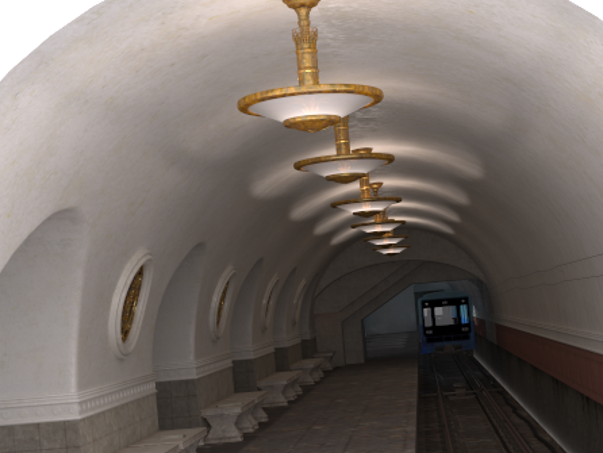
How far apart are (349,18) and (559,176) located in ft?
13.9

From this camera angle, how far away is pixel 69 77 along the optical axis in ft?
26.6

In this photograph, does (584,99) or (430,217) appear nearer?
(584,99)

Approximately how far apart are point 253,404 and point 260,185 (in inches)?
157

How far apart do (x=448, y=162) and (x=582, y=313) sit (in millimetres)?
2900

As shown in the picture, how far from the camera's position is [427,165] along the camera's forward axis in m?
18.3

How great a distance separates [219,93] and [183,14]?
102 inches

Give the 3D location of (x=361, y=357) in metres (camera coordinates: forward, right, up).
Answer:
(38.25, 1.92, -4.20)

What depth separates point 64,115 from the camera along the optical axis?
862cm

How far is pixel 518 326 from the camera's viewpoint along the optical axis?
89.9 ft

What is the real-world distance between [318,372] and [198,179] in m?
19.5

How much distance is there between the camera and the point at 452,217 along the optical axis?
26415 mm

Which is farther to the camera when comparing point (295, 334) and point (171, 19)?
point (295, 334)

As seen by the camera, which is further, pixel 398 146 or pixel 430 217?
pixel 430 217

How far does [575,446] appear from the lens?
756 inches

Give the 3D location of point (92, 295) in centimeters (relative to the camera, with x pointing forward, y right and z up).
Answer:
(1190, -204, -68)

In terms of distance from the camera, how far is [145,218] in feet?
41.4

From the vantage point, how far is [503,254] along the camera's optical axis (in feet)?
82.0

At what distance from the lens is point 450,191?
69.2 feet

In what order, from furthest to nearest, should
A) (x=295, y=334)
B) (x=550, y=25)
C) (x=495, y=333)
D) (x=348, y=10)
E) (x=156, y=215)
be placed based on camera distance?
(x=495, y=333), (x=295, y=334), (x=156, y=215), (x=348, y=10), (x=550, y=25)

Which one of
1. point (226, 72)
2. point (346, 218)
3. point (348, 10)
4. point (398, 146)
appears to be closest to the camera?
point (348, 10)

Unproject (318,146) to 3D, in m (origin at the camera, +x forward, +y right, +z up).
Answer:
(15.78, 0.23, 1.04)

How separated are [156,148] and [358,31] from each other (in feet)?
8.11
